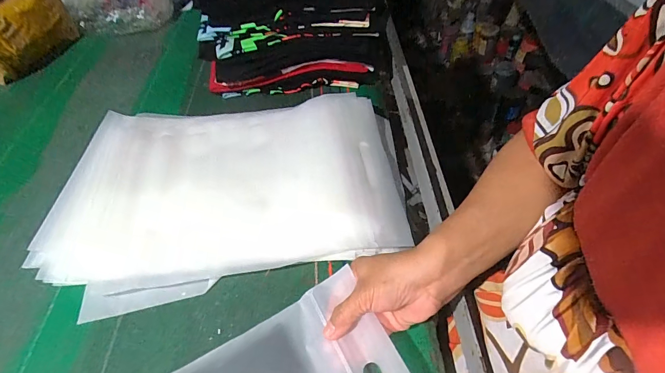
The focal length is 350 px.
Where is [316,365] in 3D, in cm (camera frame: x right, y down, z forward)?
(-1.5, 16.8, 32.9)

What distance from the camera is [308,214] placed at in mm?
429

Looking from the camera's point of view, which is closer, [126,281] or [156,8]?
[126,281]

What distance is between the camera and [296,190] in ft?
1.491

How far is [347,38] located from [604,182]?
0.424 m

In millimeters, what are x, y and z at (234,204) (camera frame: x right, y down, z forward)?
(-126, 24, 455)

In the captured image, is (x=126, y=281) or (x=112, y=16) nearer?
(x=126, y=281)

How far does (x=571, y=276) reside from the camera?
0.777ft

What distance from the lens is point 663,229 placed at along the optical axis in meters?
0.185

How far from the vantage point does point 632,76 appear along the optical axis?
208 mm

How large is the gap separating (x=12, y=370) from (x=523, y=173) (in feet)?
1.775

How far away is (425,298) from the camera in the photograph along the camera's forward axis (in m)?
0.316

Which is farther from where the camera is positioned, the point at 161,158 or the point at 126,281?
the point at 161,158

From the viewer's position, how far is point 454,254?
0.314 m

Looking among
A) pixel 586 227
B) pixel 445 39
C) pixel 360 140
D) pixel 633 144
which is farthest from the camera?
pixel 445 39

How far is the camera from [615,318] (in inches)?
8.28

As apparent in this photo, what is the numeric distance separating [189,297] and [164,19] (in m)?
0.678

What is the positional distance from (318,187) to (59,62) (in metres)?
0.635

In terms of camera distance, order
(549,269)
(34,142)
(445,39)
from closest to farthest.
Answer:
(549,269) → (34,142) → (445,39)

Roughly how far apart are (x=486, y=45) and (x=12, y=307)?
2160mm

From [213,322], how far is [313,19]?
43.1 cm

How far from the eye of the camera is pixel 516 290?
28.4 centimetres

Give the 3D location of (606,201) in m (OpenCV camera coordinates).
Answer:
(0.169, 0.009, 0.217)
